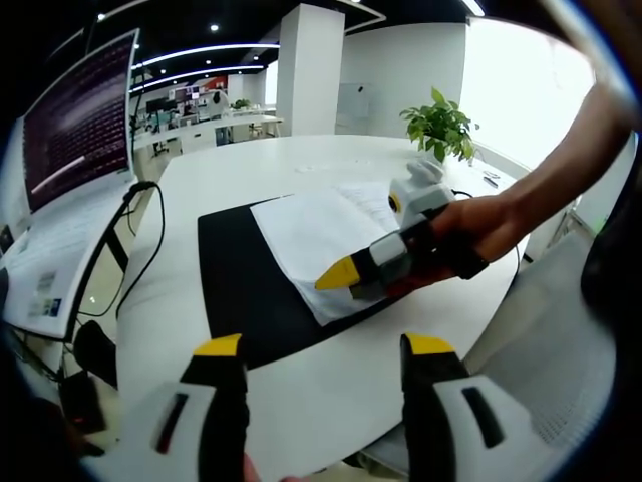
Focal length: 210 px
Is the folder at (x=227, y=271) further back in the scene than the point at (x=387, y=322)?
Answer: Yes
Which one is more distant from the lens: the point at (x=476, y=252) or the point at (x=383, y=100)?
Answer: The point at (x=383, y=100)
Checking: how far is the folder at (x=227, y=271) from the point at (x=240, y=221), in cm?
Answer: Roughly 12.9 centimetres
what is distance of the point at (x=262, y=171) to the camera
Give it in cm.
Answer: Roughly 59.1 centimetres
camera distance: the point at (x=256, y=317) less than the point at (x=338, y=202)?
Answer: Yes
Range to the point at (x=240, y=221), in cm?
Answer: Roughly 36.8 centimetres
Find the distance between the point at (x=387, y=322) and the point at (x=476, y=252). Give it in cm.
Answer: Roughly 12.9 centimetres
